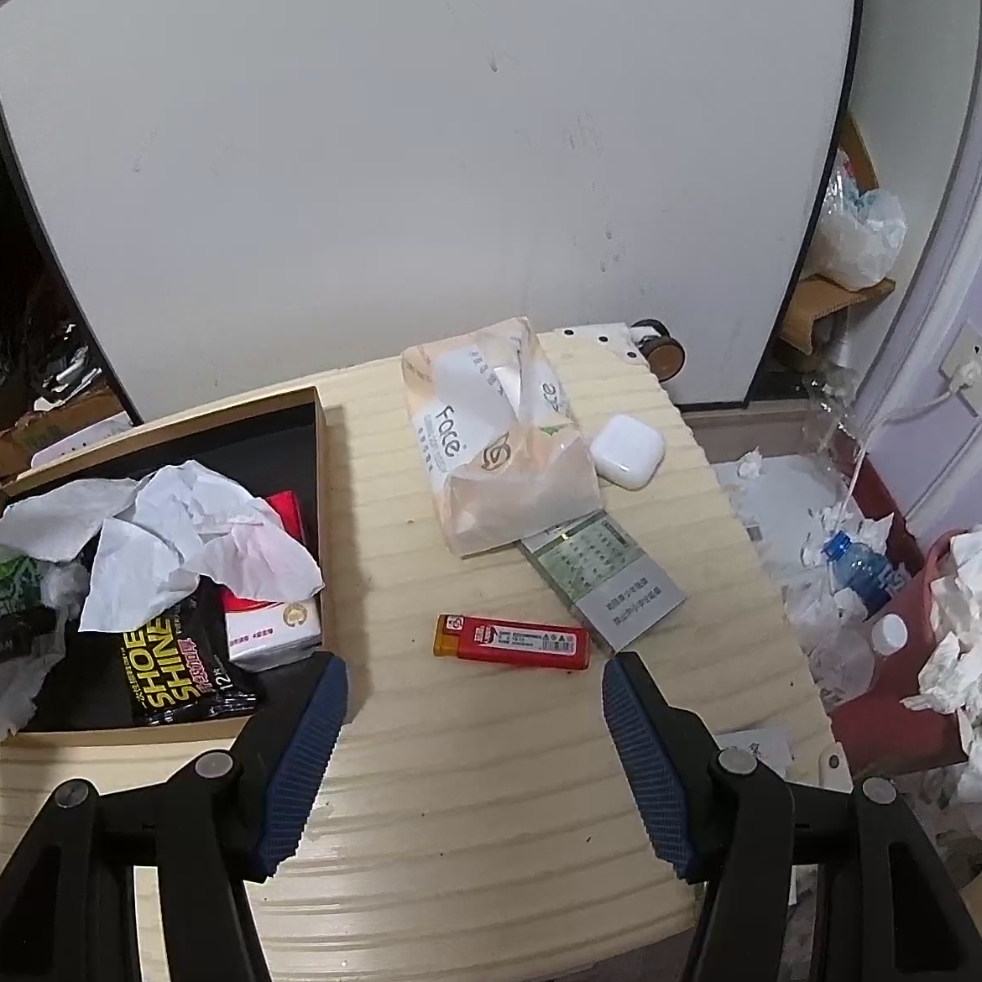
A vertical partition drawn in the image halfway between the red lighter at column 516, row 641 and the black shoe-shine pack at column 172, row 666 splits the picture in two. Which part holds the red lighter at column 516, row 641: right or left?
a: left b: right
b
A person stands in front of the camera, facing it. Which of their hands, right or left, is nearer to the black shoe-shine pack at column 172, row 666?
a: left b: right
b
